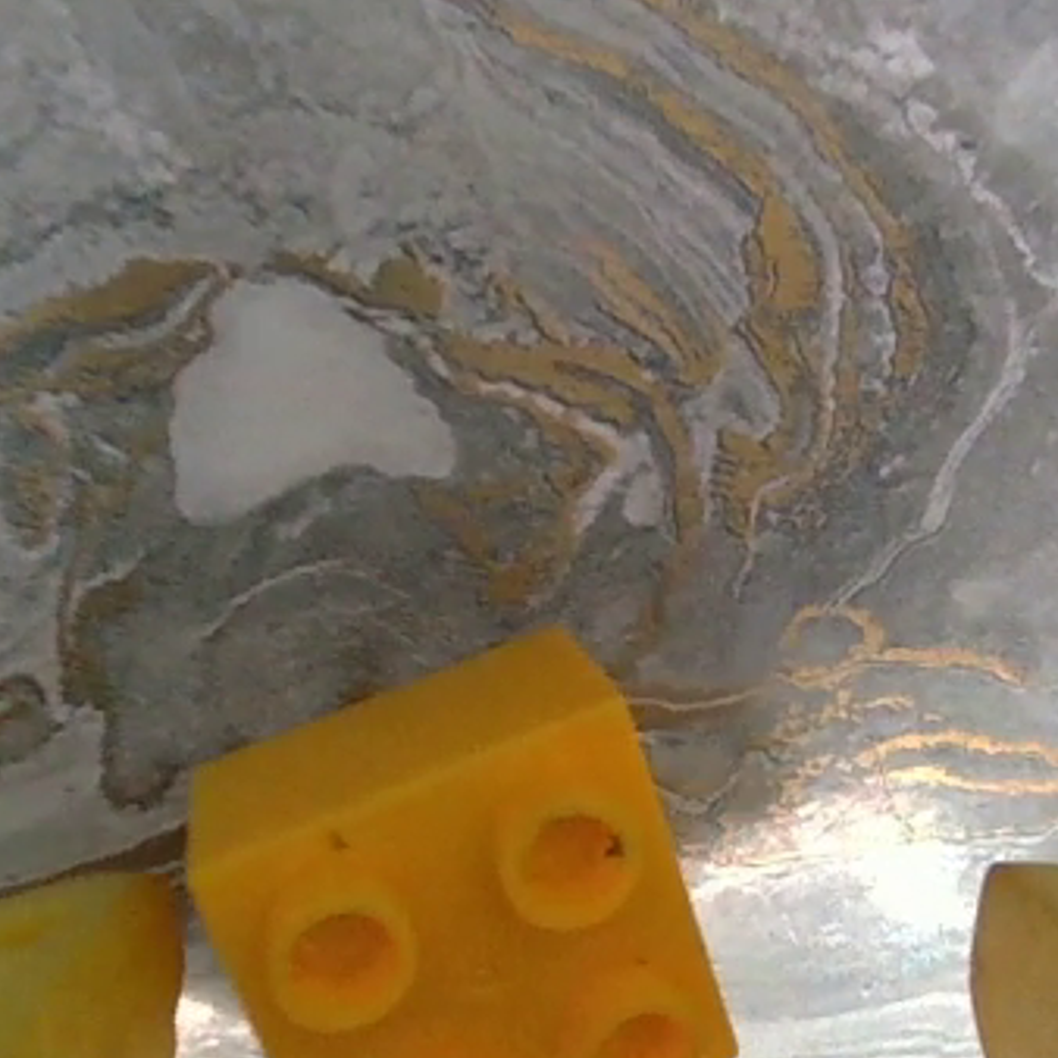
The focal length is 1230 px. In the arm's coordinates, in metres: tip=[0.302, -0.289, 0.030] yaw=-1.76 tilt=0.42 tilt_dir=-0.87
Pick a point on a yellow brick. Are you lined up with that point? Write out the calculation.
Yellow brick: pixel (461, 959)
Going straight down, the gripper lands at: (570, 936)
Gap right in the image ~ -0.010 m
Gap up in the image ~ 0.003 m
Image right, in the arm's axes = (cos(yaw), sin(yaw)) = (cos(-1.76), sin(-1.76)) = (-0.188, -0.982)
Image up, in the arm's axes = (-sin(yaw), cos(yaw)) = (0.982, -0.188)
Move = gap right * image right + gap up * image up = -0.010 * (-0.188, -0.982) + 0.003 * (0.982, -0.188) = (0.005, 0.009) m
Goal = tip + move = (0.302, -0.289) + (0.005, 0.009) = (0.307, -0.280) m
Distance to move = sqrt(0.005**2 + 0.009**2) = 0.010 m
Lined up (within 0.02 m)? 0.010 < 0.02, so yes
